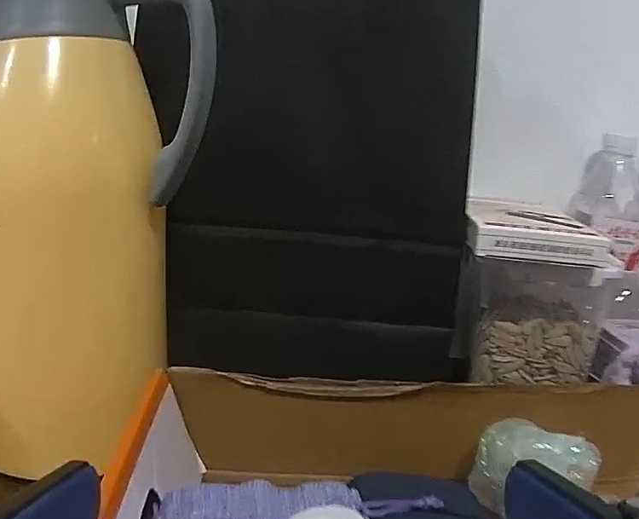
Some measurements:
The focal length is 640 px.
Comparing the spot at pixel column 515, row 81 and the spot at pixel column 297, row 137, the smaller distance from the camera belongs to the spot at pixel column 297, row 137.
Of the two, the spot at pixel column 53, row 276 and the spot at pixel column 549, row 170, the one nearest the camera is the spot at pixel column 53, row 276.
In camera coordinates, the spot at pixel column 583, row 11 has a depth of 52.7 cm.
The estimated depth of the spot at pixel column 58, row 2 from the camera is 30.1 cm.
In the real scene, the spot at pixel column 50, row 295 and the spot at pixel column 549, row 170 are separated by 44.5 cm, point to point.
